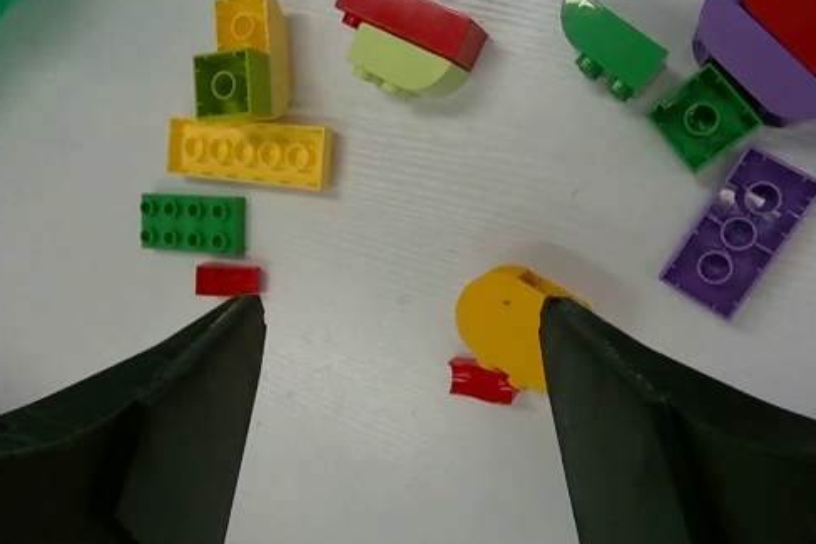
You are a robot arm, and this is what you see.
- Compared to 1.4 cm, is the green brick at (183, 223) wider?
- Yes
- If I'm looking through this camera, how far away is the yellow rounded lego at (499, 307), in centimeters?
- 28.1 cm
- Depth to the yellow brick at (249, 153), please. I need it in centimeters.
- 34.8 cm
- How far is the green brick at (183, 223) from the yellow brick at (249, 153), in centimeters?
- 5.7 cm
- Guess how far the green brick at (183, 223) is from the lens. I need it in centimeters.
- 36.4 cm
